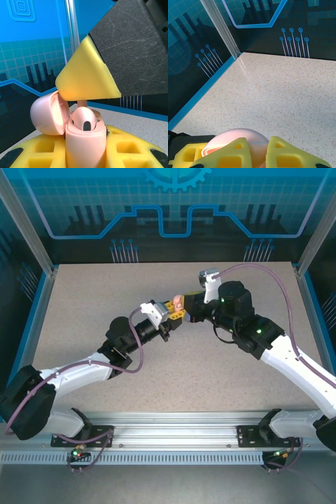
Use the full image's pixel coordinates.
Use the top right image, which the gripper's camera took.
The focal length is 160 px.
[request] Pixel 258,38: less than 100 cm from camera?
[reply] yep
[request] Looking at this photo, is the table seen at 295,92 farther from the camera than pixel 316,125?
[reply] yep
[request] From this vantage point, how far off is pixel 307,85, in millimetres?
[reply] ~542 mm
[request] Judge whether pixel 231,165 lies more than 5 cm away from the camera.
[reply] yep
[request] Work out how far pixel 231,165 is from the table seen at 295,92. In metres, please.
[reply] ~0.495 m
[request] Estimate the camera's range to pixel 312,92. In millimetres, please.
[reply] ~512 mm
